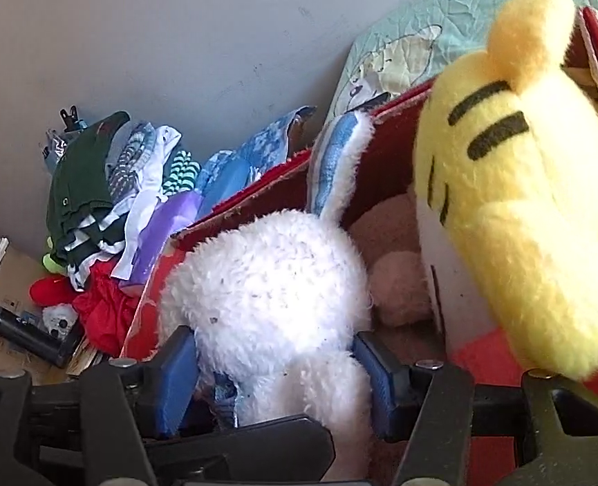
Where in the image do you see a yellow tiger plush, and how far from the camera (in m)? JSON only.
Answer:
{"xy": [519, 195], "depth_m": 0.108}

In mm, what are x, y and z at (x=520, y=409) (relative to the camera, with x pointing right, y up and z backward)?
(40, -30, -84)

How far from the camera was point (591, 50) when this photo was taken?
132 millimetres

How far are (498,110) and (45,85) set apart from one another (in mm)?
1034

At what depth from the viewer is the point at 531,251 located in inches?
3.76

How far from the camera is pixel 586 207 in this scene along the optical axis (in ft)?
0.337

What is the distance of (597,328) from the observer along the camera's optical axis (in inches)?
3.55

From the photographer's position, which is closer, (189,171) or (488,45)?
(488,45)

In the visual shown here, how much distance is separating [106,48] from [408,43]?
54.2 cm

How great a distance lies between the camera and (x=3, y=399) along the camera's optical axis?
0.246 feet

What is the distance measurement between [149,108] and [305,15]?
1.292 ft

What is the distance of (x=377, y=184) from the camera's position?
24.5 centimetres

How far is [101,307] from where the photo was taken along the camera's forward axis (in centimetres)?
69.6

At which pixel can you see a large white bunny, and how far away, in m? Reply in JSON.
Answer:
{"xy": [278, 291], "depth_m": 0.128}

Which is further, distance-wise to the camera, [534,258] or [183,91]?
[183,91]

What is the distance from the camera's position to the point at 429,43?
0.490 metres

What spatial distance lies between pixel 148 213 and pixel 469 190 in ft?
2.111

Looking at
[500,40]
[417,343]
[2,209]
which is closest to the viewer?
[500,40]

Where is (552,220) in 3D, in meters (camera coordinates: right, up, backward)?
(0.052, 0.004, -0.097)
